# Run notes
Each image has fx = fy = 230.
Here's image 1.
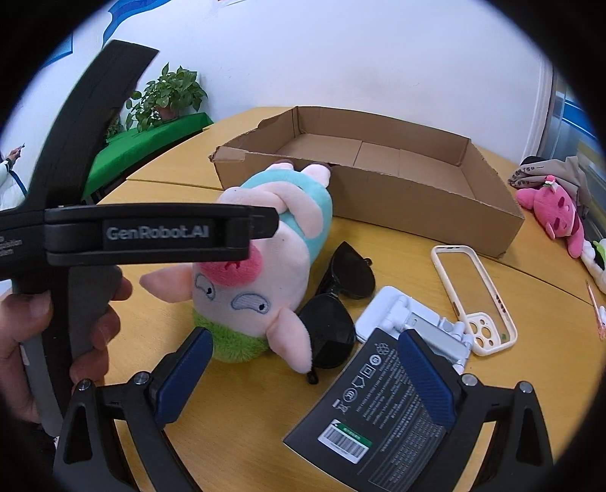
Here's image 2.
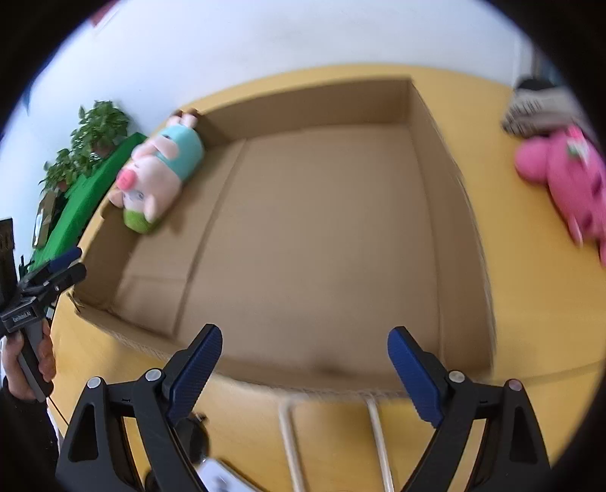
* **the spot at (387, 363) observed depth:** 15 cm
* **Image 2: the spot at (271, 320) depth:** 19 cm
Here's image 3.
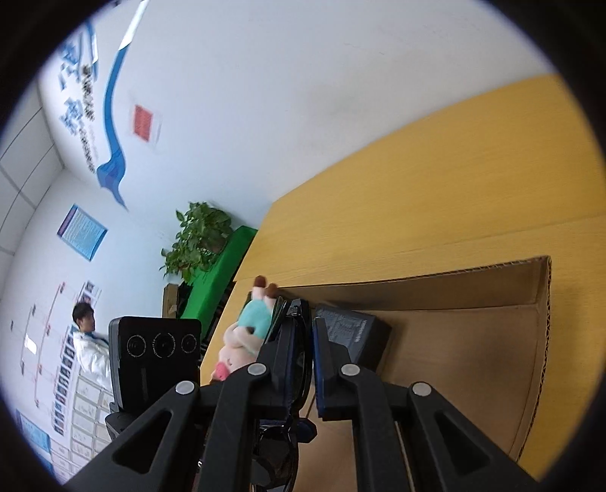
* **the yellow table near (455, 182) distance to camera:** 28 cm
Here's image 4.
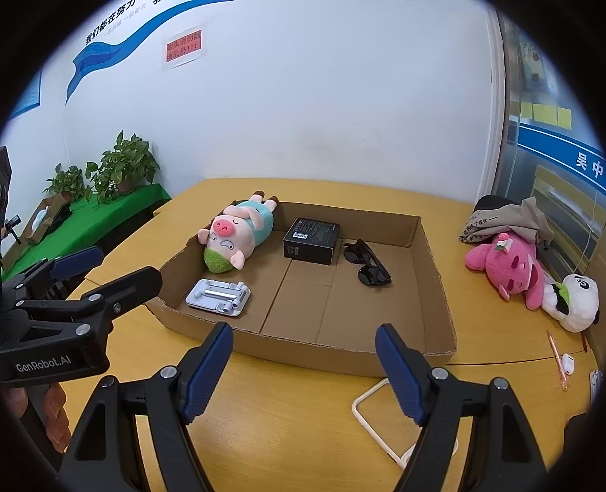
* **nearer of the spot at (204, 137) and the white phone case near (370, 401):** the white phone case near (370, 401)
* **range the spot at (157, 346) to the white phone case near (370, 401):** 33 cm
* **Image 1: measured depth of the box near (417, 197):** 22 cm
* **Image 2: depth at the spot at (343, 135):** 28 cm
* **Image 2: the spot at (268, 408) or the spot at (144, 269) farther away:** the spot at (144, 269)
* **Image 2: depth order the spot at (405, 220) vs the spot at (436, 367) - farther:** the spot at (405, 220)
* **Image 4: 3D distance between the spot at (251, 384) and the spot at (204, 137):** 107 cm
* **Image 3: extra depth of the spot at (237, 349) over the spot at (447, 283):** 16 cm
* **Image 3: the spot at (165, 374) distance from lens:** 15 cm
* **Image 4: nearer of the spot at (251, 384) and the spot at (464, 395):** the spot at (464, 395)
